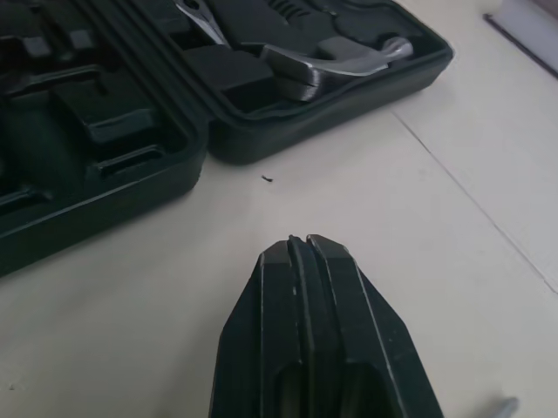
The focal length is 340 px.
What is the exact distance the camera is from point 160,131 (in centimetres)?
14.9

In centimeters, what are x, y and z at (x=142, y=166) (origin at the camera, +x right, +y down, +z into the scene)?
(-5.2, -1.6, 13.2)

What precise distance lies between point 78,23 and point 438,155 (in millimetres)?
218

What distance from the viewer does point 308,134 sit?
0.189m

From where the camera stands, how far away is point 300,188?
0.177 m

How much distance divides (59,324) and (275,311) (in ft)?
0.309

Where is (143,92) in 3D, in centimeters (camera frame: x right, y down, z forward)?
(-5.9, -5.1, 15.2)

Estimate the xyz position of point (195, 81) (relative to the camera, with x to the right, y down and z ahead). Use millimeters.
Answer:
(-39, -60, 162)

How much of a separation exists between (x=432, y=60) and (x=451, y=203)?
10.4cm

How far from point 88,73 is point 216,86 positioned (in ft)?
0.187

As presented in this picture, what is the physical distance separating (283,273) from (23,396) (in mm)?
97

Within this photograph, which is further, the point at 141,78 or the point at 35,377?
the point at 141,78

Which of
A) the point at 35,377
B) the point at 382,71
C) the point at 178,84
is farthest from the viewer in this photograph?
the point at 382,71

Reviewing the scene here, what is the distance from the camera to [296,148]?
192 mm

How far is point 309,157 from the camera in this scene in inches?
7.52

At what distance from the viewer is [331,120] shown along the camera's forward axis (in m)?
0.197

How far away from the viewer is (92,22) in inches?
6.67

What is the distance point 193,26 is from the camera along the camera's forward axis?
198mm

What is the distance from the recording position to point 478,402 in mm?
139

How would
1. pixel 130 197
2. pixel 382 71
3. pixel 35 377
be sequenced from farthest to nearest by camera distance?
pixel 382 71 → pixel 130 197 → pixel 35 377

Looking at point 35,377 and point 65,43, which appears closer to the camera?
point 35,377

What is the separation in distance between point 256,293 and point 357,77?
0.171m
